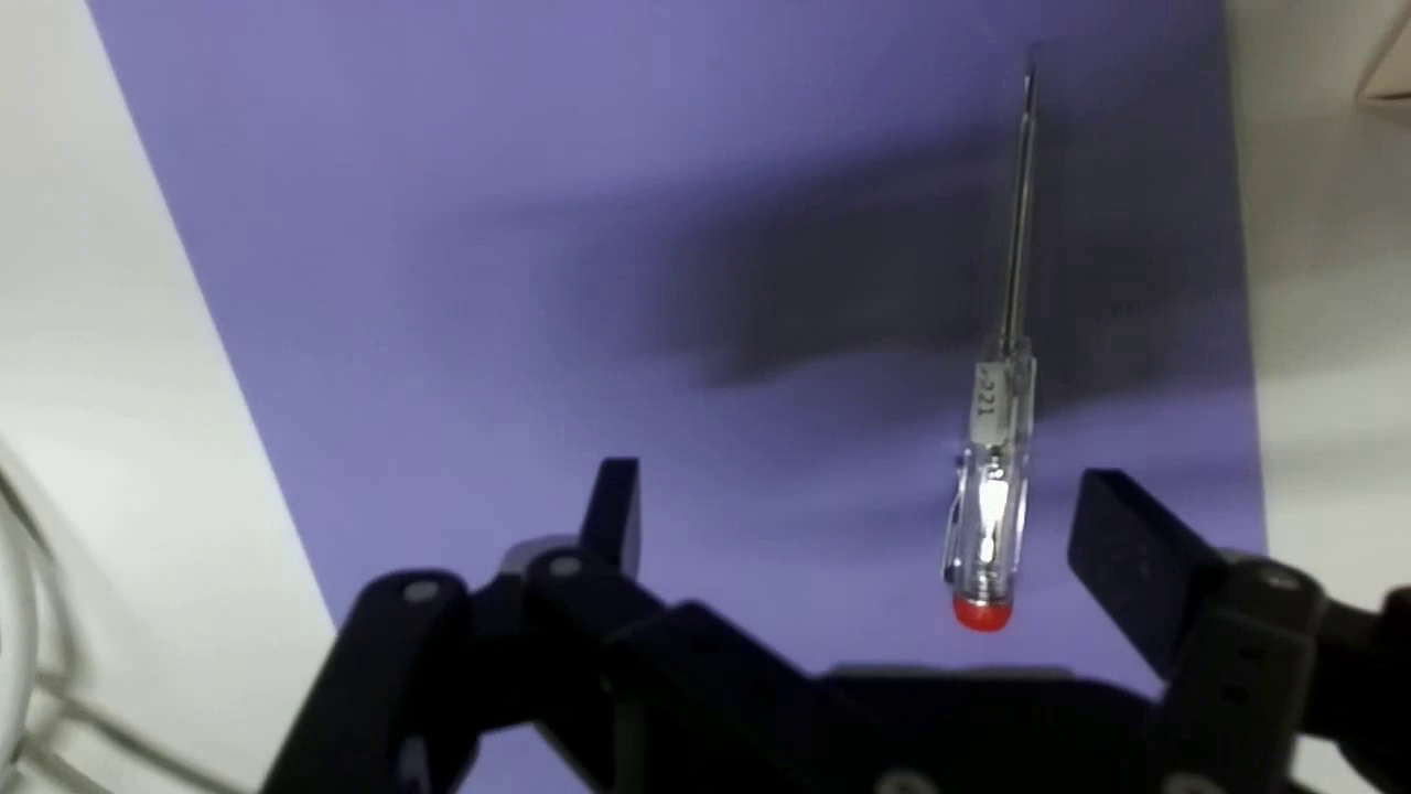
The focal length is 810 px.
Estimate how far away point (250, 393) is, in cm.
22.2
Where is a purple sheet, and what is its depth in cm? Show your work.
Pixel: (590, 229)
Endpoints: (226, 344), (1248, 344)
Size in the image = 1248 - 226 = 1022 px
True size ≈ 26.6 cm
Depth = focal length * true size / size in the image = 810 * 26.6 / 1022 = 21.1 cm
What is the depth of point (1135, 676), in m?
0.229
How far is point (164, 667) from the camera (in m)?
0.247
